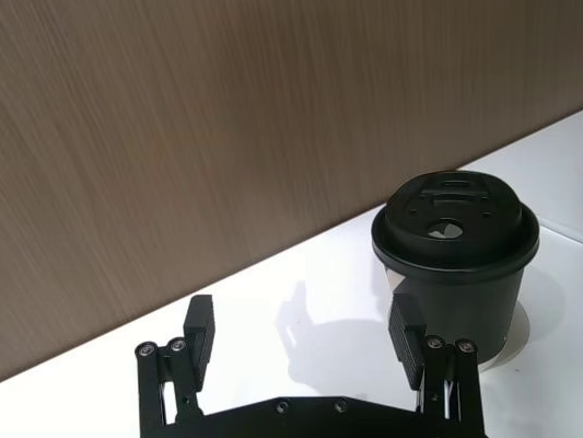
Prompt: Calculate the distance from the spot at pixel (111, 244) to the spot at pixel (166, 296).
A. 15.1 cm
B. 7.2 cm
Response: B.

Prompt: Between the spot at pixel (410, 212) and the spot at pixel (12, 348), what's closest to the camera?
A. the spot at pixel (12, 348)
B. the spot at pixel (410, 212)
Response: B.

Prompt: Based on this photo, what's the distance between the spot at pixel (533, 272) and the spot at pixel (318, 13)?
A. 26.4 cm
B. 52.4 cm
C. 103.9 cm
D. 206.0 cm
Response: A.

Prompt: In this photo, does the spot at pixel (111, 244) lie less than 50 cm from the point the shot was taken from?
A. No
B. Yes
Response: B.

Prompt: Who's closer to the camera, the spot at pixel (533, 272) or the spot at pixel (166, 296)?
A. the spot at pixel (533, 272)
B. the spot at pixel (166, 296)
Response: A.

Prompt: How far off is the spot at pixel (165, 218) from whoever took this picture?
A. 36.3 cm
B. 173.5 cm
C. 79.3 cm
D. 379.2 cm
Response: A.

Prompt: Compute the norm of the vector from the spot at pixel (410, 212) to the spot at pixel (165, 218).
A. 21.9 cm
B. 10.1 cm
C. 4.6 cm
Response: A.

